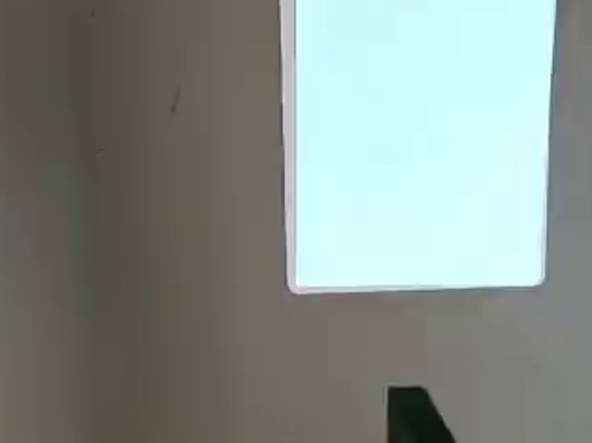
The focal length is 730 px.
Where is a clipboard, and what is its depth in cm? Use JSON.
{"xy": [415, 19], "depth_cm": 59.7}
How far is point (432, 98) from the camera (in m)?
0.61
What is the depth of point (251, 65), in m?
0.60
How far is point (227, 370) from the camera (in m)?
0.64
